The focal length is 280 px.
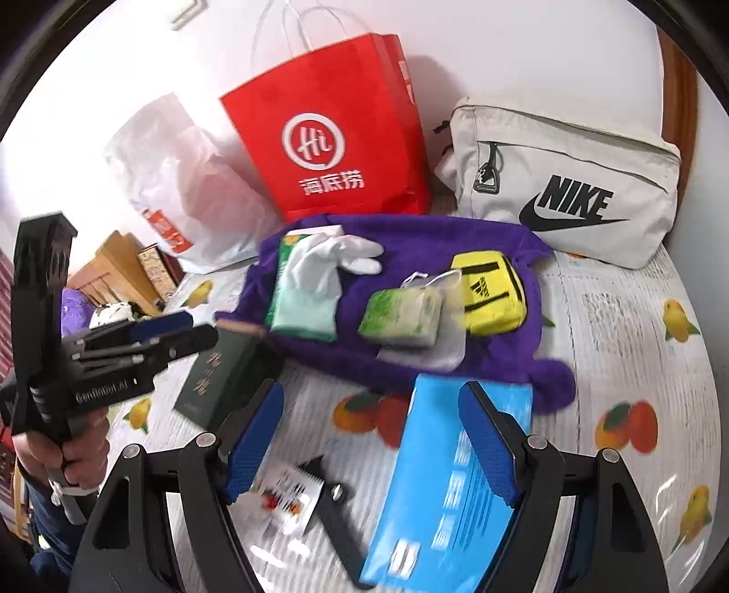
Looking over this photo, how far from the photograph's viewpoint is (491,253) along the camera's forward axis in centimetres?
28.2

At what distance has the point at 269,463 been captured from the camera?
0.236 metres

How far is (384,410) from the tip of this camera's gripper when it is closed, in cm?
12.9

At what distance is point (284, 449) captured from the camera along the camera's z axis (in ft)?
0.798

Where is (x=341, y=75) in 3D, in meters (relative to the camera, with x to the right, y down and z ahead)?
(-0.032, -0.255, 0.225)

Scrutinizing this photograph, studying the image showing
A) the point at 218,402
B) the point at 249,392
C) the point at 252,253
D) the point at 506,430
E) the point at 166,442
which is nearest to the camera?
the point at 506,430

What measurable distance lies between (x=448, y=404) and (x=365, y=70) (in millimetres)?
325

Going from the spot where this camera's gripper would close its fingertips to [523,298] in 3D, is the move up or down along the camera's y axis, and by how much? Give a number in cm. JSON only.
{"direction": "up", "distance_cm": 4.7}

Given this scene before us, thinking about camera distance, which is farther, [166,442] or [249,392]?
[166,442]

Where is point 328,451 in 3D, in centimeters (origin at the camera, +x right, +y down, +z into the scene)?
(-3.8, 13.0, 23.4)

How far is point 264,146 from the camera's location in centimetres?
32.1

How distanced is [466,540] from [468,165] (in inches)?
14.75

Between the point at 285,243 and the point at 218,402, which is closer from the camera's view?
the point at 218,402

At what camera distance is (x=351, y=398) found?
26.1 cm

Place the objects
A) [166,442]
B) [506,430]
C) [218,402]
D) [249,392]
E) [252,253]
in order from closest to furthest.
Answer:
1. [506,430]
2. [218,402]
3. [249,392]
4. [166,442]
5. [252,253]

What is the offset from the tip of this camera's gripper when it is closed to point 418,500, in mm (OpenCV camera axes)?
(28, 81, 14)

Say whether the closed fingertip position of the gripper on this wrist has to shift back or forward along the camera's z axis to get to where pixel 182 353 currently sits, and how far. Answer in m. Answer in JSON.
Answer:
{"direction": "forward", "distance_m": 0.019}

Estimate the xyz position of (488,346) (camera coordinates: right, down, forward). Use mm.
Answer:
(106, 33, 236)

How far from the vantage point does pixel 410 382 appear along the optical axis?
23.2 centimetres

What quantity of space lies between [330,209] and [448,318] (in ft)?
0.820

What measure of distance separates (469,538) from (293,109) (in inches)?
17.12

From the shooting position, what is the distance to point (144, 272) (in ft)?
2.433

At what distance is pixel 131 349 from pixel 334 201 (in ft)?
1.081

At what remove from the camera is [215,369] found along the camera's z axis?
0.245 meters

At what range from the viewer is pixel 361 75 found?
0.223m

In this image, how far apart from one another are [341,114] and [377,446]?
13.75 inches
